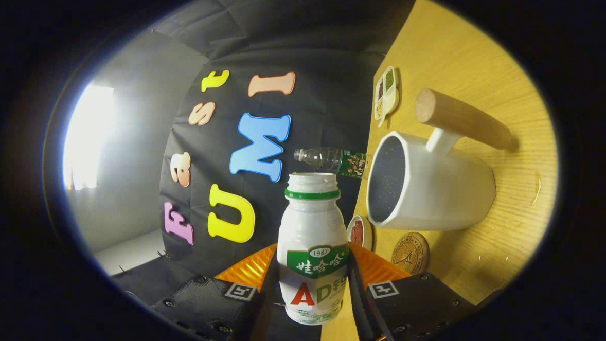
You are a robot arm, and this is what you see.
Check whether the distance from the camera to the spot at (x=230, y=190) is below 140 cm. Return JSON. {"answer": true}
Please tell me the depth of the spot at (x=402, y=192) as seen from the camera. Report lengths in cm. Return JSON. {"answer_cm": 6.7}
depth check: the spot at (x=389, y=143) beyond the spot at (x=407, y=226)? Return JSON. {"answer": true}
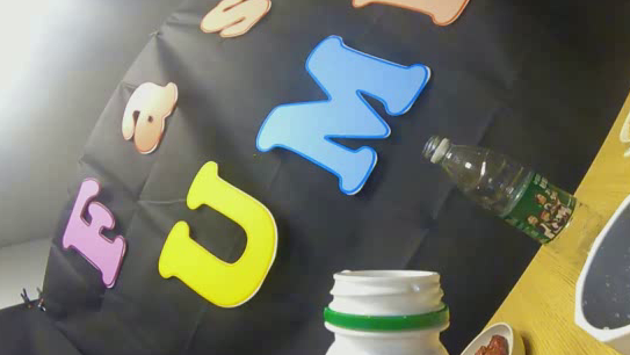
Check whether the distance from the camera to the spot at (x=174, y=40) is below 150 cm. Return JSON. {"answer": true}
Please tell me the depth of the spot at (x=171, y=352) as seen from the camera. Report lengths in cm. Return JSON. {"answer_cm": 82.4}
depth check: the spot at (x=277, y=303) beyond the spot at (x=181, y=165)? Return JSON. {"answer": false}
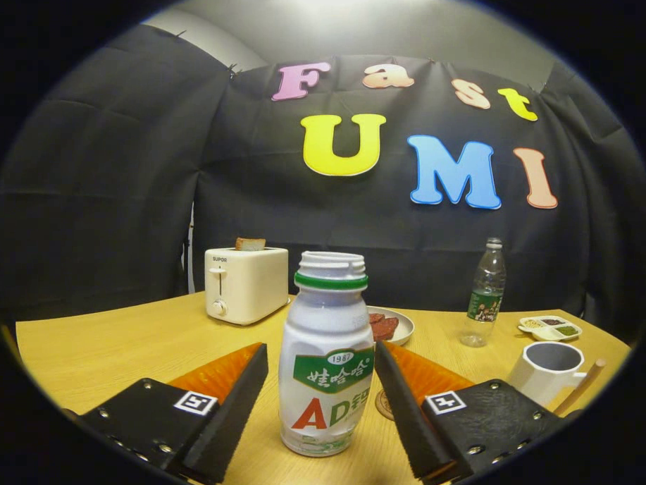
Check whether the distance from the camera to the spot at (x=474, y=120) is below 40 cm. Return JSON. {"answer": false}
Please tell me the depth of the white plastic bottle located at (x=327, y=358) as seen from the camera. Report lengths in cm. Return JSON. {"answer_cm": 9.7}
depth check: the spot at (x=474, y=201) beyond the cream toaster located at (x=246, y=282)? Return JSON. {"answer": true}
